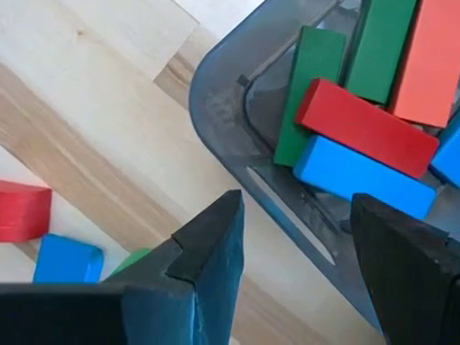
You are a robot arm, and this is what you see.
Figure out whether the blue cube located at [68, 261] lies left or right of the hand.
left

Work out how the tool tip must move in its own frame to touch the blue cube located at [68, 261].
Left 12.0cm, down 7.6cm, forward 7.1cm.

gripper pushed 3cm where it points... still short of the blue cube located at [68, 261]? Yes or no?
Yes

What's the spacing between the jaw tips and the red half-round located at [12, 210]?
Approximately 17.8cm.

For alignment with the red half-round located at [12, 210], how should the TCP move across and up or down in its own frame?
Left 15.1cm, down 5.0cm.

